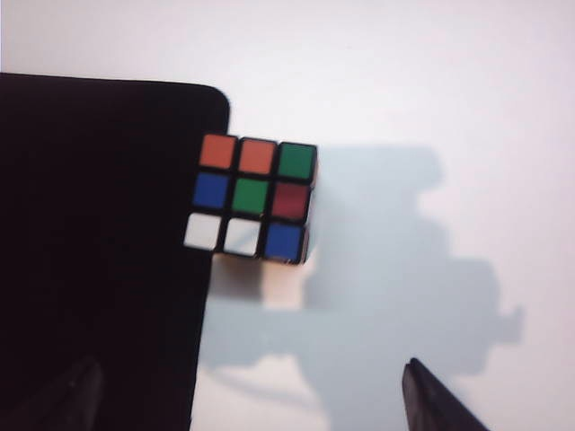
Is the fingertip distance to the cube near (254, 184) shorter than 200 mm? Answer yes or no. Answer: Yes
